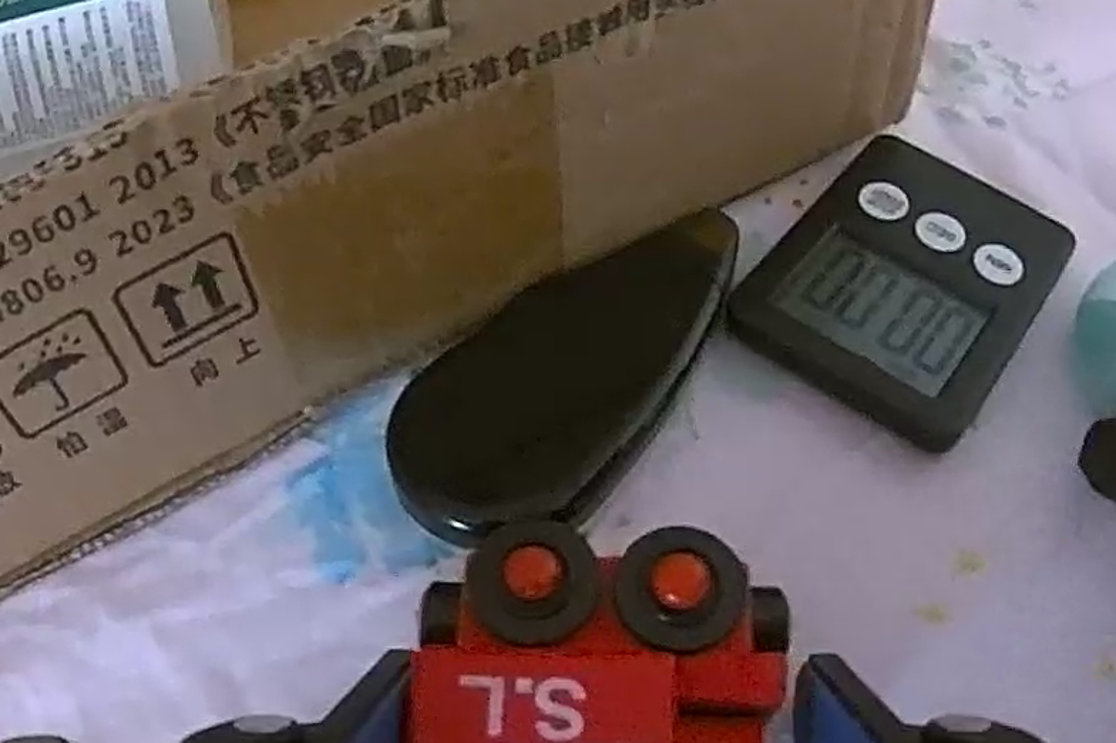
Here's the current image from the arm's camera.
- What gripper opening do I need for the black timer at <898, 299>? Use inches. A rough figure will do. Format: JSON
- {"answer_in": 2}
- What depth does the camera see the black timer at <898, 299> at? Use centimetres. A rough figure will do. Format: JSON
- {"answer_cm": 20}
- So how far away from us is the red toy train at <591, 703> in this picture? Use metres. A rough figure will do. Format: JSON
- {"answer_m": 0.13}
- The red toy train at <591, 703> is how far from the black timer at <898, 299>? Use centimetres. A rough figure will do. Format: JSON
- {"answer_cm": 11}
